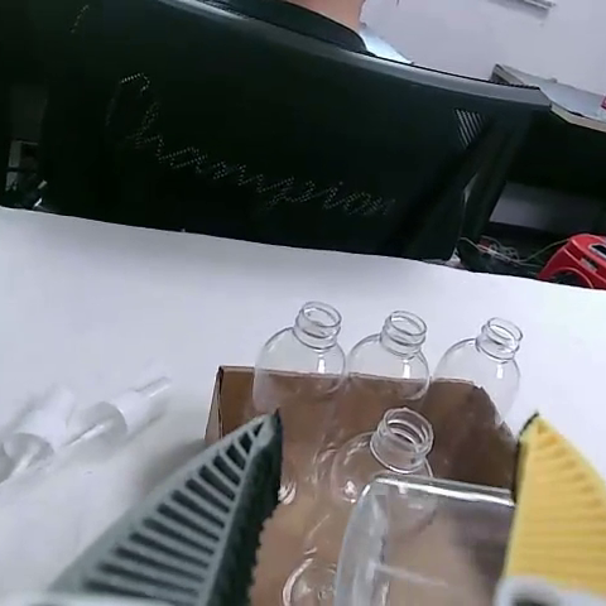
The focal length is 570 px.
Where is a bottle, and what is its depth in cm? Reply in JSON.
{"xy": [299, 369], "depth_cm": 25.6}
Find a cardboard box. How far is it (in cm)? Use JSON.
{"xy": [474, 447], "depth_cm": 31.2}
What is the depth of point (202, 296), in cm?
42.6
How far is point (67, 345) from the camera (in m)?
0.348
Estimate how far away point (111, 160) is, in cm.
58.6
